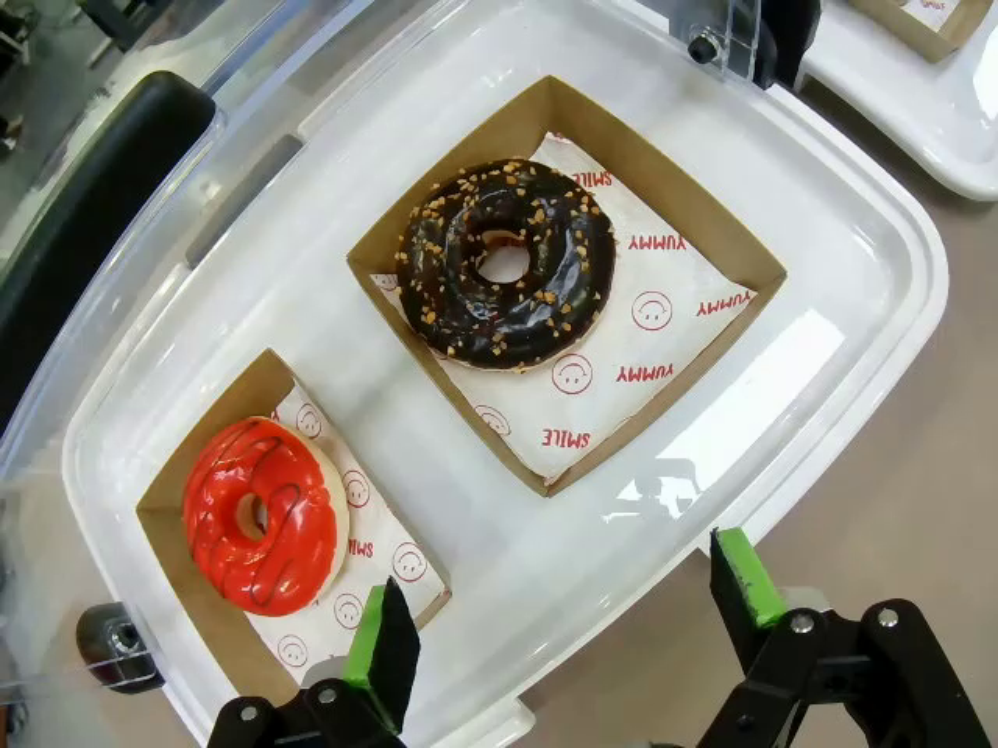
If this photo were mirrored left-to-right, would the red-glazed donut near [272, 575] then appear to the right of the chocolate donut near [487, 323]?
yes
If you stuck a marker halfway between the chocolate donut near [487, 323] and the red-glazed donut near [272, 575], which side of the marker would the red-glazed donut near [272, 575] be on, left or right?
left
